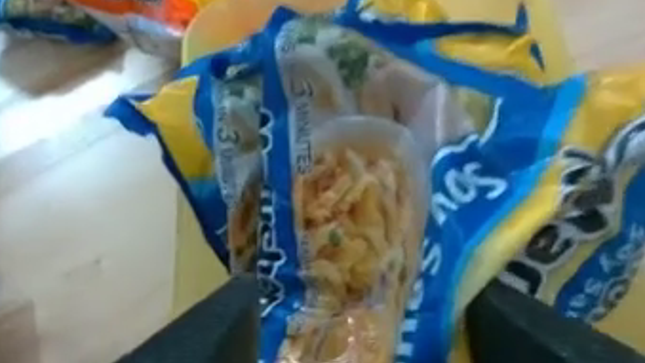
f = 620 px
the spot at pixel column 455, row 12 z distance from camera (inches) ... 8.2
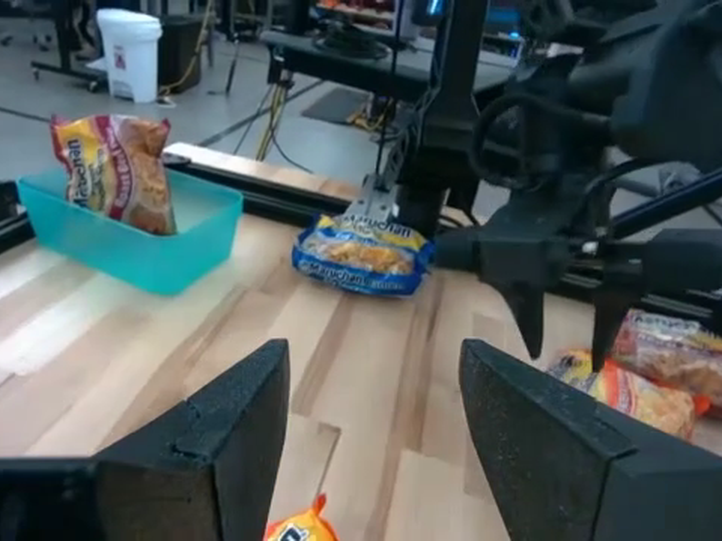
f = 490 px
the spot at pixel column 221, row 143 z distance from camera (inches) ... 127.3
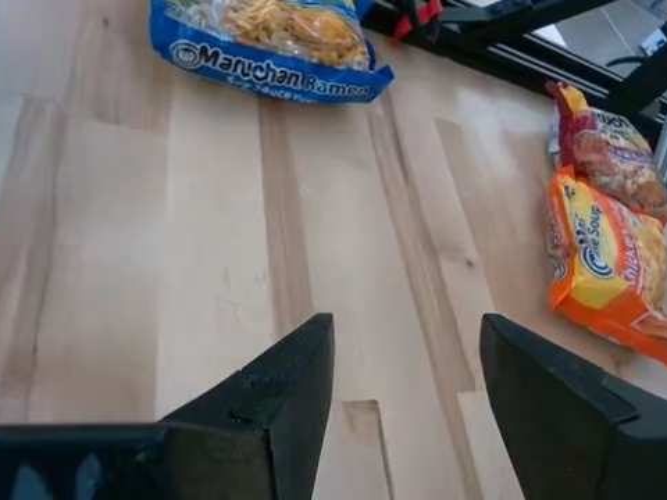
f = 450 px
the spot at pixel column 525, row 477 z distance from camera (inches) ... 3.2
